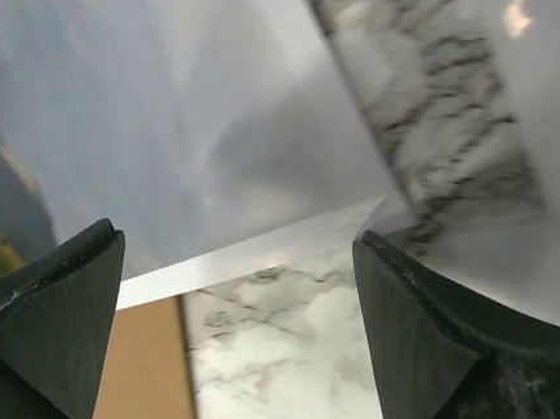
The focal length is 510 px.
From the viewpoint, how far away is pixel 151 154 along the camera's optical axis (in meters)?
0.184

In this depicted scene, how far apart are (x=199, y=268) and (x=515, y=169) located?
0.385ft

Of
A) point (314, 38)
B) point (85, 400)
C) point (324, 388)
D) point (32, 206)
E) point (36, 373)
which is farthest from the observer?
point (32, 206)

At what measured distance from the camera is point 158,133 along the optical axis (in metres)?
0.179

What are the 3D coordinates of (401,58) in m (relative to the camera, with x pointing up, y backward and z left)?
(0.039, -0.131, -0.032)

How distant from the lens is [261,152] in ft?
0.535

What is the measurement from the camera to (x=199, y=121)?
0.555 feet

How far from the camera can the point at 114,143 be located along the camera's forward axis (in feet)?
0.627

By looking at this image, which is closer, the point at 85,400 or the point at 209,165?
the point at 85,400

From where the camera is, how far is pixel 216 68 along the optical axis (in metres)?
0.159

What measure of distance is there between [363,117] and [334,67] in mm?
16

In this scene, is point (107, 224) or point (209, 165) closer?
point (107, 224)

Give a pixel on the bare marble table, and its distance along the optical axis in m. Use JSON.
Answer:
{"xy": [276, 382], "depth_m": 0.200}

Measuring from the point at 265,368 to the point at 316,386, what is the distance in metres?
0.022

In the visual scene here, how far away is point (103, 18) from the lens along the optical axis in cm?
17.2

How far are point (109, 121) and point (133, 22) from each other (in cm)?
4.0

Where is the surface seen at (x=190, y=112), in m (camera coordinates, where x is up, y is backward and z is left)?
(0.033, -0.170, 0.031)

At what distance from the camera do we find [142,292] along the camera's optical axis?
0.707ft
